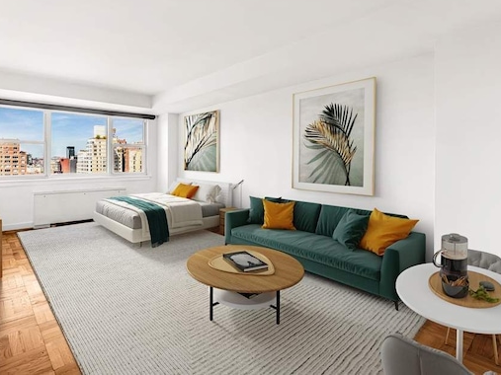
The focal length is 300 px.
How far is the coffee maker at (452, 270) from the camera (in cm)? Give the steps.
Edge pixels: (450, 233), (452, 297)
True size ≈ 32.7 cm
Size in the image = √((452 − 450)² + (297 − 233)²) = 64 px
Distance from the camera = focal length × true size / size in the image = 300 × 32.7 / 64 = 153.3 cm
